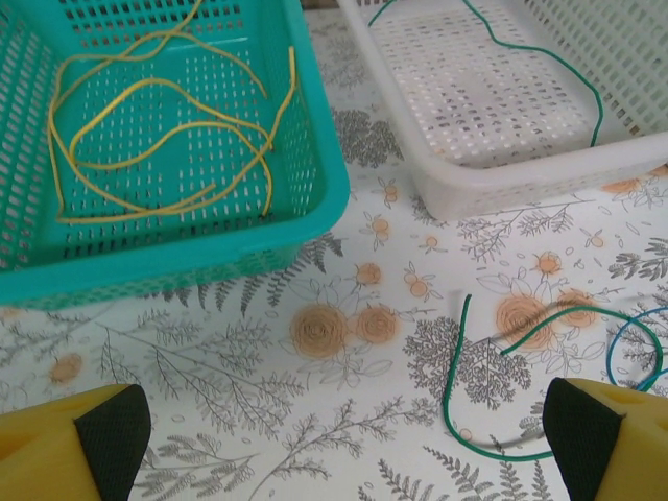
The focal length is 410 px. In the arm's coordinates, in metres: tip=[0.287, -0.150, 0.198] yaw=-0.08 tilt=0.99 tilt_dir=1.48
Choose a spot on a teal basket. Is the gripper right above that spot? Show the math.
Teal basket: pixel (73, 251)
Spot straight below the gripper: (338, 456)
Error right in the picture ≈ -0.206 m
Error up in the picture ≈ 0.143 m
Picture right, in the arm's axes = (cos(yaw), sin(yaw)) = (cos(-0.08), sin(-0.08)) = (0.997, -0.080)
Picture up, in the arm's axes = (-sin(yaw), cos(yaw)) = (0.080, 0.997)
Move = error right * picture right + error up * picture up = -0.206 * (0.997, -0.080) + 0.143 * (0.080, 0.997) = (-0.194, 0.159) m
Goal = tip + move = (0.287, -0.150) + (-0.194, 0.159) = (0.093, 0.009) m
Distance to move = sqrt((-0.194)^2 + 0.159^2) = 0.251 m
Lined up (within 0.02 m)? 0.251 >= 0.02, so no
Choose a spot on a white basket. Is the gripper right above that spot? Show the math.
White basket: pixel (476, 104)
Spot straight below the gripper: (338, 456)
Error right in the picture ≈ 0.134 m
Error up in the picture ≈ 0.299 m
Picture right, in the arm's axes = (cos(yaw), sin(yaw)) = (cos(-0.08), sin(-0.08)) = (0.997, -0.080)
Picture up, in the arm's axes = (-sin(yaw), cos(yaw)) = (0.080, 0.997)
Move = error right * picture right + error up * picture up = 0.134 * (0.997, -0.080) + 0.299 * (0.080, 0.997) = (0.158, 0.287) m
Goal = tip + move = (0.287, -0.150) + (0.158, 0.287) = (0.445, 0.137) m
Distance to move = sqrt(0.158^2 + 0.287^2) = 0.328 m
Lined up (within 0.02 m)? 0.328 >= 0.02, so no
